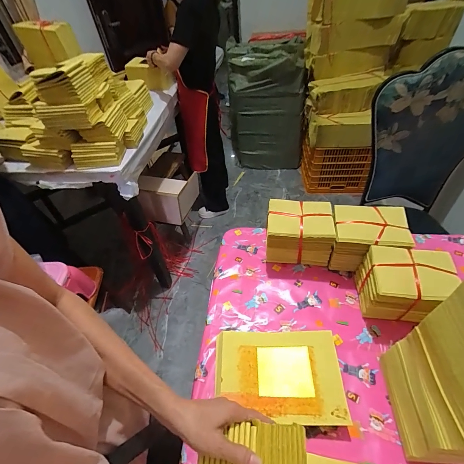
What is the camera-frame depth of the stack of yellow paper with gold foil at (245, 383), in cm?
52.5
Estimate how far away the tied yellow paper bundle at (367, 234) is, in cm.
66.9
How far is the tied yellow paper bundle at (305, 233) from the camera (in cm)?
71.1
